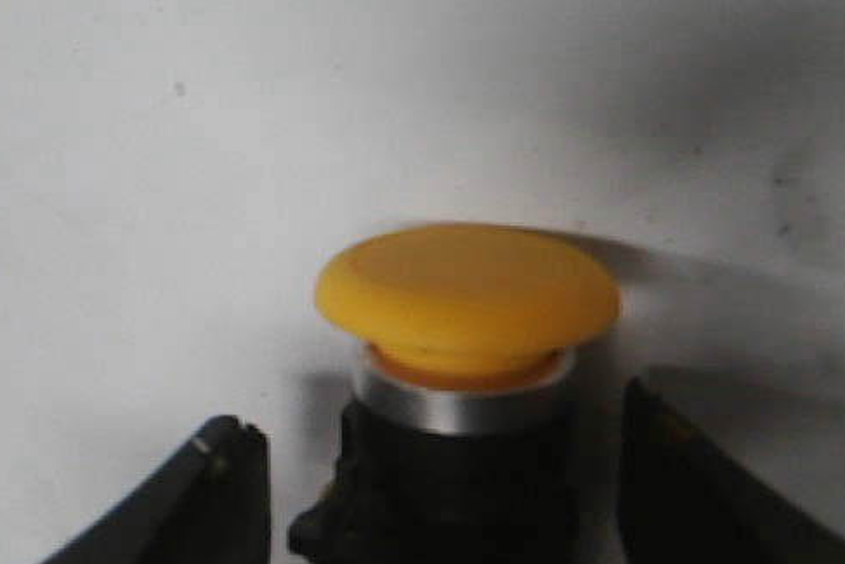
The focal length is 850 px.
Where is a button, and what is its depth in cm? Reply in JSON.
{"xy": [458, 304], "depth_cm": 9.4}
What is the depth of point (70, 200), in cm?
14.3
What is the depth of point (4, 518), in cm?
15.9
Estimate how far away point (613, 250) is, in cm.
12.4
